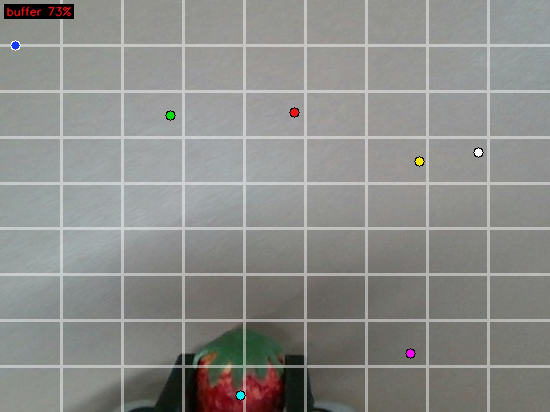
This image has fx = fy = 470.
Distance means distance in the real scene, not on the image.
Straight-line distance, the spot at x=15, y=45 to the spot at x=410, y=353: 18 cm.
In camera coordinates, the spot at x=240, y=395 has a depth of 13 cm.
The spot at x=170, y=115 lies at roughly 17 cm from the camera.
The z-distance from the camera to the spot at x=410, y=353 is 17 cm.
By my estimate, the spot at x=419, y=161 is 18 cm from the camera.
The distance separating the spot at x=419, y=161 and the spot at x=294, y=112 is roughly 5 cm.
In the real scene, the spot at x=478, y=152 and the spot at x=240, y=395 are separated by 13 cm, point to point.
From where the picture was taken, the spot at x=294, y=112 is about 18 cm away.
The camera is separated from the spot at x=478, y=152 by 18 cm.
